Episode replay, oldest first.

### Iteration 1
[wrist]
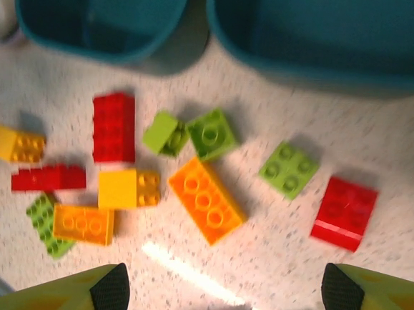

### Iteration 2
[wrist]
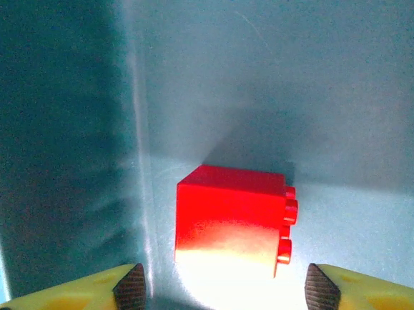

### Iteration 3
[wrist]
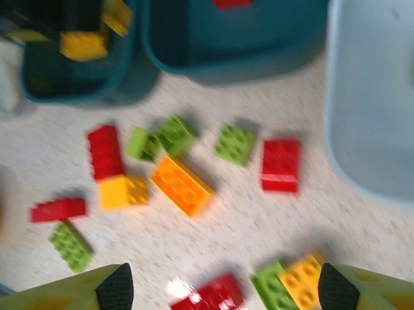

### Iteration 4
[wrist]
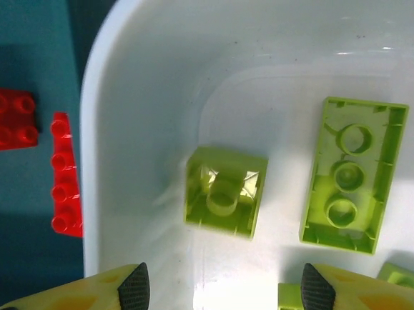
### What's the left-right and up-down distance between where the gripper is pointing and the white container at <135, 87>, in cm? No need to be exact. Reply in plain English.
Jog 3 centimetres left and 6 centimetres up.

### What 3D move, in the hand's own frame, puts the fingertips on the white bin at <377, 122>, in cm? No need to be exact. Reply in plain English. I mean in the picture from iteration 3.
13 centimetres right, 1 centimetre up and 15 centimetres forward to reach the white bin at <377, 122>.

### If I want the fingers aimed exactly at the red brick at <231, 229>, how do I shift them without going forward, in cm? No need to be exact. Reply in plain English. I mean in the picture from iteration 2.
Translate 0 centimetres right and 1 centimetre up.

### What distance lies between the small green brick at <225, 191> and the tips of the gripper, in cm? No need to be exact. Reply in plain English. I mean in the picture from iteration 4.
That's about 4 centimetres.

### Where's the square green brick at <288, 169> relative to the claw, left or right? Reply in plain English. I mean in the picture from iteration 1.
It's right for the square green brick at <288, 169>.

